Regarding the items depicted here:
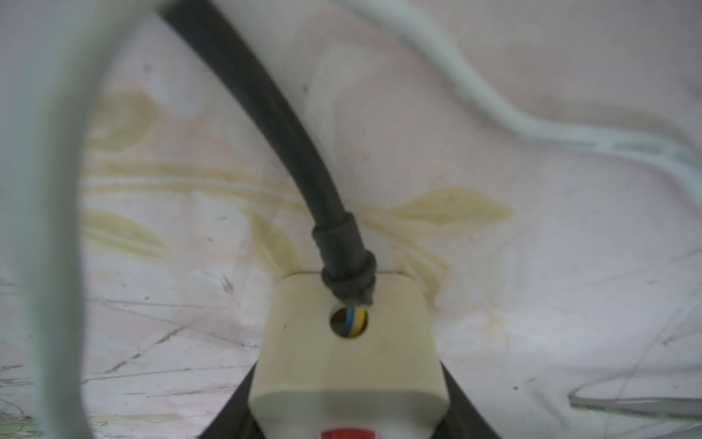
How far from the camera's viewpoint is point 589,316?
8.5 centimetres

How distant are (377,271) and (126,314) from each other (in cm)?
9.0

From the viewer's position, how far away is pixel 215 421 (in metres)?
0.07

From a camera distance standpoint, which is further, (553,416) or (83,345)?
(553,416)

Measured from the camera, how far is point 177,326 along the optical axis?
0.09 m

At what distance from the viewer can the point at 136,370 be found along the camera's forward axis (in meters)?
0.11

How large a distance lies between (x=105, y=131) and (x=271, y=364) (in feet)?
0.20

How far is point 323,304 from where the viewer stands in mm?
68

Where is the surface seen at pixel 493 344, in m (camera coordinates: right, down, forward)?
(0.058, 0.048, 0.097)

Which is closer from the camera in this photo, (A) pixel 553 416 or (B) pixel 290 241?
(B) pixel 290 241

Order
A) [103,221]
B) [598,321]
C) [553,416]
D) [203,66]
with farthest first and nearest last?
[553,416] → [598,321] → [103,221] → [203,66]

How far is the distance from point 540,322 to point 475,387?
2.11 inches

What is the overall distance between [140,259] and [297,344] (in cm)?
5.2

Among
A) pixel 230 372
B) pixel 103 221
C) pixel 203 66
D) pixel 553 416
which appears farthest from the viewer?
pixel 553 416

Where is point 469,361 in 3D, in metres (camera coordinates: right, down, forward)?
(0.052, 0.058, 0.105)

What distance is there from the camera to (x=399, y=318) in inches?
2.60

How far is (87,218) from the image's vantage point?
0.206 ft

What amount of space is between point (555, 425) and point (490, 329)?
0.12 meters

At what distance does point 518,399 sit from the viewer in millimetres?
127

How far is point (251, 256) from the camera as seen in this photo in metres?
0.07

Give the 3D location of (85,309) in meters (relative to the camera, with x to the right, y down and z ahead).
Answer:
(-0.092, 0.031, 0.085)

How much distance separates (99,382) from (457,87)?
18.7 centimetres

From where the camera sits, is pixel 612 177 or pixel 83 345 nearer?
pixel 612 177
